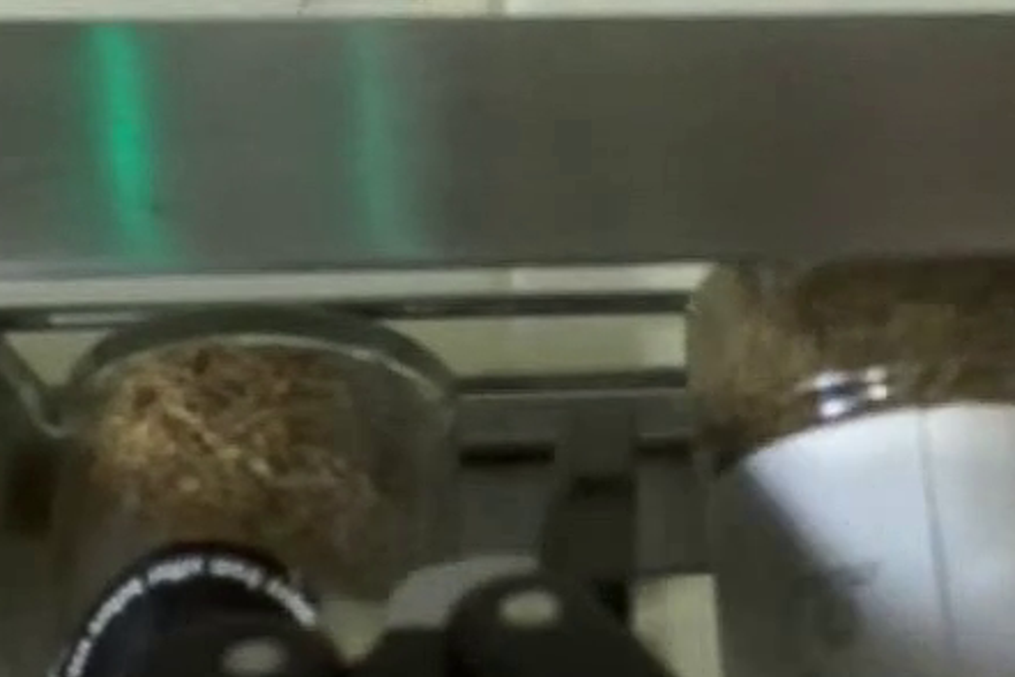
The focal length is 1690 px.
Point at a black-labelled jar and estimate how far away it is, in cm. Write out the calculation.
Position in the image: (254, 411)
Edges: (65, 514), (454, 514)
Apparent size = 454 - 65 = 389 px
Real size ~ 3.9 cm
Depth = focal length * real size / apparent size = 1690 * 3.9 / 389 = 16.9 cm
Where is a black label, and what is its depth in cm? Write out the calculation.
Position in the image: (173, 583)
Edges: (60, 664), (279, 566)
Apparent size = sqrt((279 - 60)**2 + (664 - 566)**2) = 240 px
Real size ~ 2.2 cm
Depth = focal length * real size / apparent size = 1690 * 2.2 / 240 = 15.5 cm
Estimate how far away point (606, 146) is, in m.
0.142
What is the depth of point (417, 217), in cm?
13.8
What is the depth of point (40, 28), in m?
0.143
